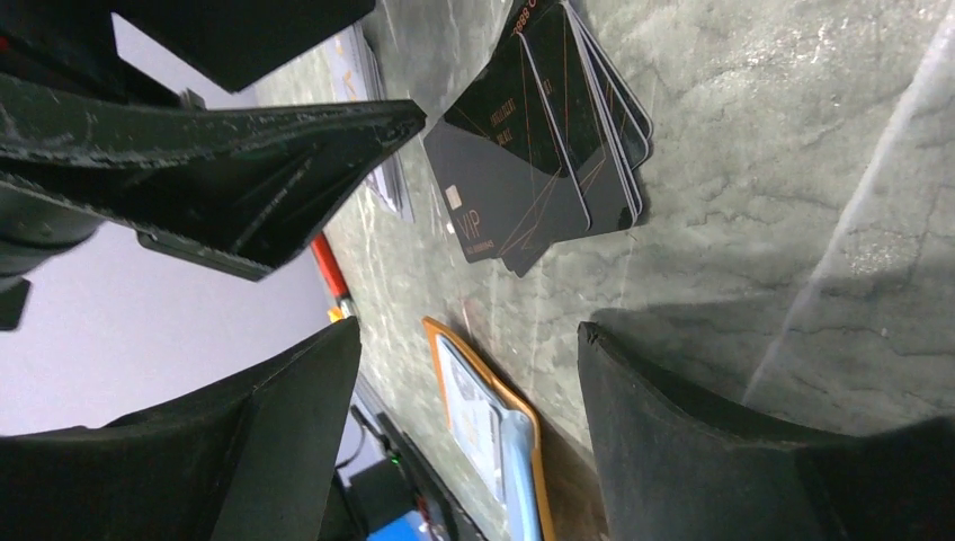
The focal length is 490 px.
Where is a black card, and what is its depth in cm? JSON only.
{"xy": [511, 196], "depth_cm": 15.9}
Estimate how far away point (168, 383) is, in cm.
65.2
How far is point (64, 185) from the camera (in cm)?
12.3
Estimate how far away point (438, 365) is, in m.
0.277
